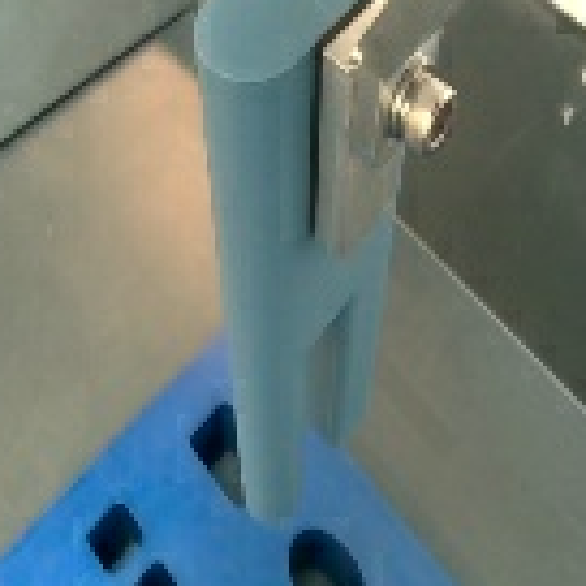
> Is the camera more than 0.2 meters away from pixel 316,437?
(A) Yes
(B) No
A
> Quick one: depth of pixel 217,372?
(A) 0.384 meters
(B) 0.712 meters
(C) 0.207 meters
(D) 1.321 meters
A
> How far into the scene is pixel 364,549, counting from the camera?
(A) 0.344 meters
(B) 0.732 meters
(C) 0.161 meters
A
